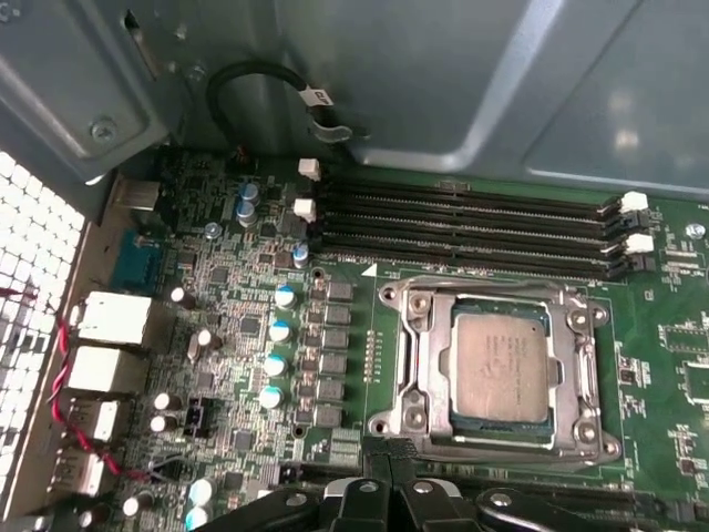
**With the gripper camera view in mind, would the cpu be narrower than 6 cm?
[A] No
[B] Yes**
B

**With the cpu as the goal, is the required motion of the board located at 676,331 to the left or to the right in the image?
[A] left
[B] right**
A

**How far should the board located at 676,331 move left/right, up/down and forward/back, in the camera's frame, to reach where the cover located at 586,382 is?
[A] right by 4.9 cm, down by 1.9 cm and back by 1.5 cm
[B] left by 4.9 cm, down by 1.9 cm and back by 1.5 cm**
B

